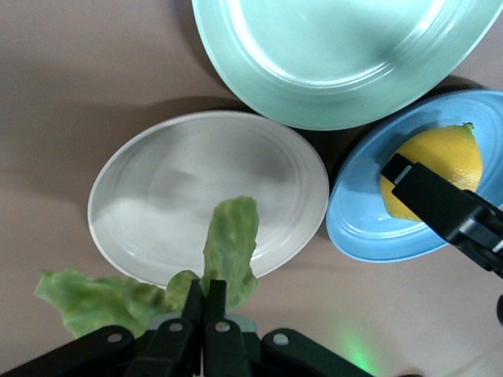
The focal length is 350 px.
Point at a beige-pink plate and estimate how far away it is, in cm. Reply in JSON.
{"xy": [182, 184], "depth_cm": 28.3}
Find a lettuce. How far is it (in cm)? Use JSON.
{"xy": [232, 239], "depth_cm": 16.5}
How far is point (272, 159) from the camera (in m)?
0.279
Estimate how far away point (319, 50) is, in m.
0.235
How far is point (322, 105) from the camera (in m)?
0.249
